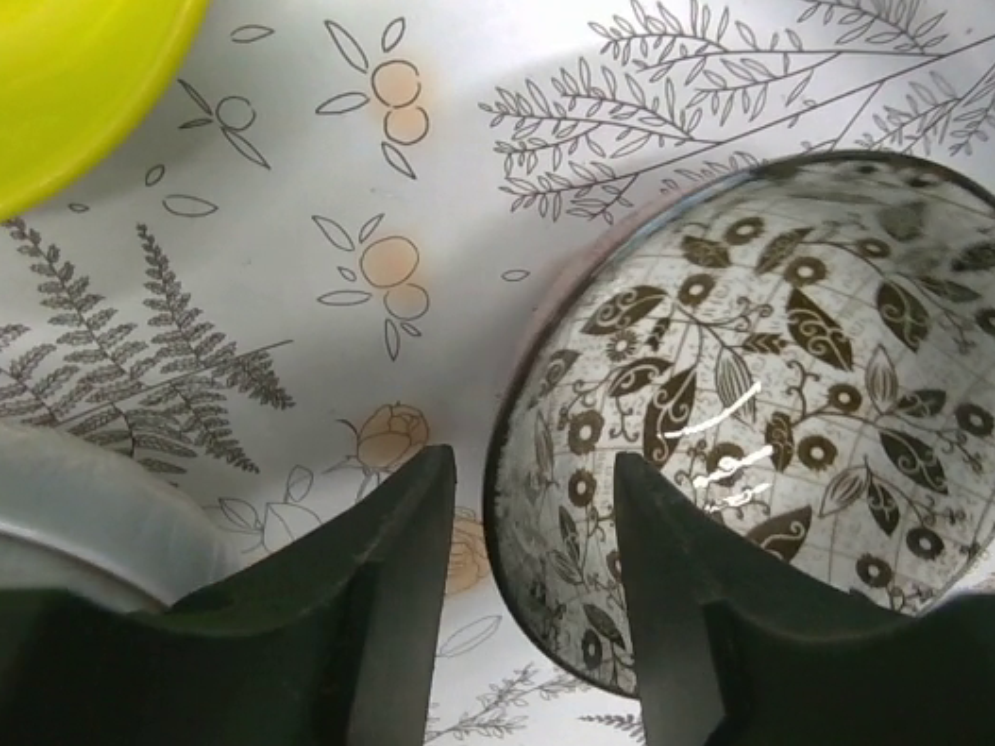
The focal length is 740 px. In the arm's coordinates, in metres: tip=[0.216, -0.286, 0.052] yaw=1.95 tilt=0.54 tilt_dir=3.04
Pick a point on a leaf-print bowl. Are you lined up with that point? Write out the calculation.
Leaf-print bowl: pixel (820, 337)
Where the gripper would land: (495, 395)
Offset right in the picture ≈ 0.075 m
Offset up in the picture ≈ 0.015 m
Picture right, in the arm's axes = (cos(yaw), sin(yaw)) = (cos(1.95), sin(1.95)) = (-0.370, 0.929)
Picture up, in the arm's axes = (-sin(yaw), cos(yaw)) = (-0.929, -0.370)
Move = offset right * picture right + offset up * picture up = 0.075 * (-0.370, 0.929) + 0.015 * (-0.929, -0.370) = (-0.042, 0.064) m
Target = tip + move = (0.216, -0.286) + (-0.042, 0.064) = (0.174, -0.222) m
Distance to move = sqrt((-0.042)^2 + 0.064^2) = 0.077 m
Lined up (within 0.02 m)? 0.077 >= 0.02, so no
